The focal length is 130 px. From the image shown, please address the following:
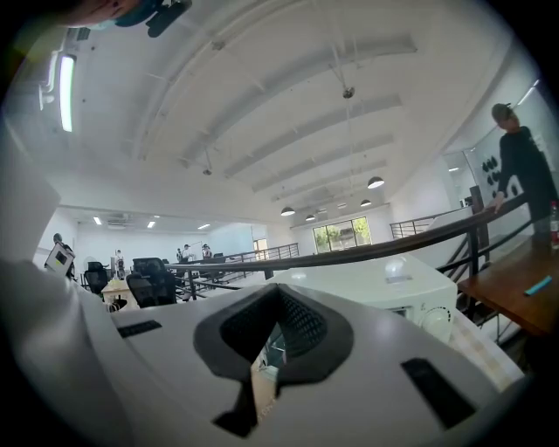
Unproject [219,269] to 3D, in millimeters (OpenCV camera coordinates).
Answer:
(-613, 480, 1183)

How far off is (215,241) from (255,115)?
4.74 meters

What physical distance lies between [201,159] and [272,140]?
1944 millimetres

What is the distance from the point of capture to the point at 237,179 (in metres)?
4.31

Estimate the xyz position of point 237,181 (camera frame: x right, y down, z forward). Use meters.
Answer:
(-1.617, -1.439, 4.516)

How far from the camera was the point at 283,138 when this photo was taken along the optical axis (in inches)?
119.96

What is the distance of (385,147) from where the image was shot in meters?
3.18

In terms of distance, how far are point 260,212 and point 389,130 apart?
534.1 centimetres

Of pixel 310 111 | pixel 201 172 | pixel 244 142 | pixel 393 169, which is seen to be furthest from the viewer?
pixel 393 169

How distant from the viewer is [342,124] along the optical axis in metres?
2.61

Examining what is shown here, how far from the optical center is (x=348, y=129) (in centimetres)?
275.3

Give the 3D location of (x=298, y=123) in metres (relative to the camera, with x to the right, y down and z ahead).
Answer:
(0.383, -2.264, 2.637)

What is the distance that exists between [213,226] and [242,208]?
1521 millimetres

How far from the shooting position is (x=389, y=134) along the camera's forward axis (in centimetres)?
278.7

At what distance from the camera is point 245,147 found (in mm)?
3096

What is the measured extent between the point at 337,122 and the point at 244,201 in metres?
4.04

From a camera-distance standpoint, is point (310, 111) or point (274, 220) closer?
point (310, 111)

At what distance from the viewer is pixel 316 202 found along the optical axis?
581.4cm

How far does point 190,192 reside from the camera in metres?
3.60

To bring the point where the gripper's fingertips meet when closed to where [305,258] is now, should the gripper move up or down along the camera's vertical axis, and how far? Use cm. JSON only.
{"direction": "down", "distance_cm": 18.7}

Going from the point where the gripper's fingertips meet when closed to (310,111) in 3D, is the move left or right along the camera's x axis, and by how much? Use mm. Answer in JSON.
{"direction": "right", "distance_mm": 624}

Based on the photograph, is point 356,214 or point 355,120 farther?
point 356,214

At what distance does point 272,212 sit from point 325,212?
7.660 feet

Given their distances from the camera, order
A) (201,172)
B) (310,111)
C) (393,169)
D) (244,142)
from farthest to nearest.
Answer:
(393,169)
(201,172)
(244,142)
(310,111)

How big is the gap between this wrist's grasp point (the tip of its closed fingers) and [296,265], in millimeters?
764

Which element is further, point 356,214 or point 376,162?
point 356,214

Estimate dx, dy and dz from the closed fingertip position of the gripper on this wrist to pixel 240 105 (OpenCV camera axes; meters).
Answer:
(-0.754, -2.196, 1.802)
